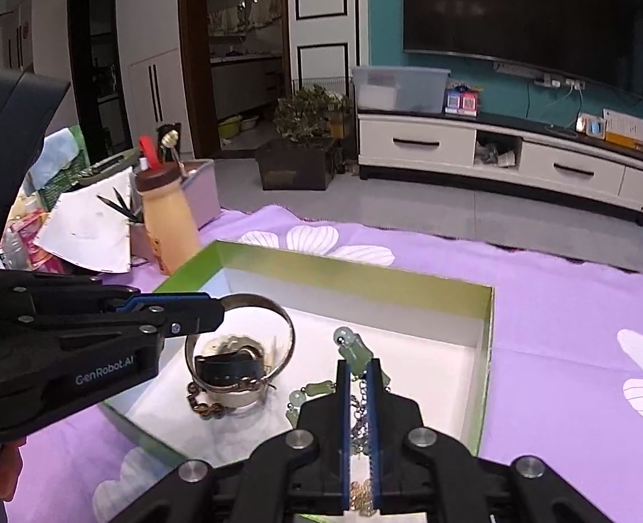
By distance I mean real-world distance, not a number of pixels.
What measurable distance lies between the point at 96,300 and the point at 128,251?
32.1cm

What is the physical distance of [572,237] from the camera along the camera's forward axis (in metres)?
1.282

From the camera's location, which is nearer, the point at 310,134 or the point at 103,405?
the point at 103,405

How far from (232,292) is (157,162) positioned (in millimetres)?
192

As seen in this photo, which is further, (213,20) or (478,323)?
(213,20)

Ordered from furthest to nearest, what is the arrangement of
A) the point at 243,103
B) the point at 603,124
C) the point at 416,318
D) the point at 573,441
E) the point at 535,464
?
the point at 243,103
the point at 603,124
the point at 416,318
the point at 573,441
the point at 535,464

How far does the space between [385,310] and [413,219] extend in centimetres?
124.4

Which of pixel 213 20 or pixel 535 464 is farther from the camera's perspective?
pixel 213 20

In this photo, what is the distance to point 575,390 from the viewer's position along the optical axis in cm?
23.2

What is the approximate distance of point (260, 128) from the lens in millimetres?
3351

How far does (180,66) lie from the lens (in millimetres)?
2174

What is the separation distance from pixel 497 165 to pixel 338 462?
1.826m

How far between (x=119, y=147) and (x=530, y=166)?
4096mm

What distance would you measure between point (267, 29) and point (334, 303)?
407.6 cm

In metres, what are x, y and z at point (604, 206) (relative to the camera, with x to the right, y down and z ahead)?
(1.509, -0.328, 1.404)

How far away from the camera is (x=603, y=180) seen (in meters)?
1.317

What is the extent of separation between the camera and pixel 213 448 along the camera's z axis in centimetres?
23.1

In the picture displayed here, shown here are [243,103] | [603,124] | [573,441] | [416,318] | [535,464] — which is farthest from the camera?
[243,103]

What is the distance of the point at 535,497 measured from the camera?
4.6cm

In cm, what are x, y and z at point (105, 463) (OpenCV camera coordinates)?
(-18.8, 16.3, 21.5)

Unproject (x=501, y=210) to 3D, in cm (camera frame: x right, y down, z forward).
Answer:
(86.0, -25.7, 150.7)

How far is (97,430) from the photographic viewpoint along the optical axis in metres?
0.242

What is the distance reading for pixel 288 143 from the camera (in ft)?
5.991
